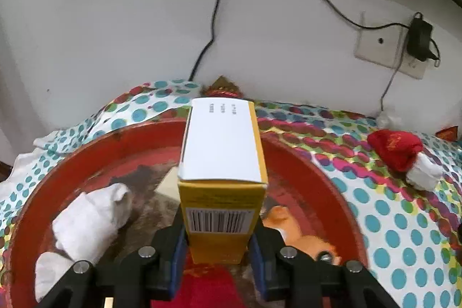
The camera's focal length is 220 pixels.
<question>How far back from the lens is the yellow box?</question>
<answer>~6.8 cm.</answer>
<question>How far back from the lens is the red tray?</question>
<answer>~26.3 cm.</answer>
<question>How far back from the lens is the barcode?</question>
<answer>~8.2 cm.</answer>
<question>How broad is the yellow box?</question>
<answer>~2.8 cm.</answer>
